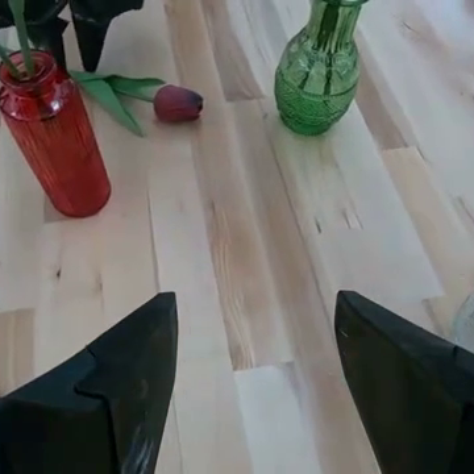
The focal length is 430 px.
Question: which direction should the robot hand go, and how much, to face the maroon bud seen at 178,103 straight on
In cm, please. Roughly is fine. Count left and down as positive.
Answer: (5, -3)

Question: Alignment to the green vase seen at 315,83, two components please: lateral and vertical. In cm, please. Roughly is fine. Positive means left and down.
Answer: (-7, -5)

Question: Forward distance along the tool axis, fingertips to the green vase seen at 315,83 (cm)? Roughly is fine.
Answer: 28

Question: What's the camera depth reading for the maroon bud seen at 178,103 (cm)? Roughly is fine.
Answer: 40

